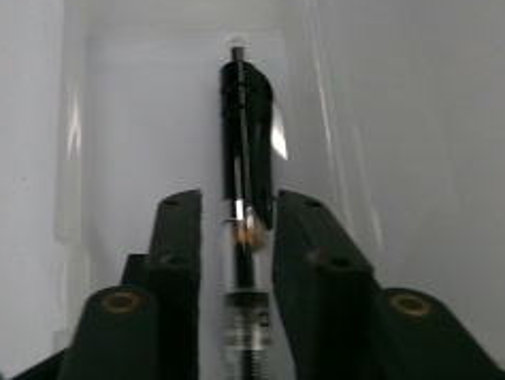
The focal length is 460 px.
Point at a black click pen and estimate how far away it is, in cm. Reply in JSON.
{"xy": [246, 112], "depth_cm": 13.3}
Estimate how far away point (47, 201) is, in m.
0.135
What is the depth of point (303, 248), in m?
0.080
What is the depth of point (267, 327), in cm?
11.5
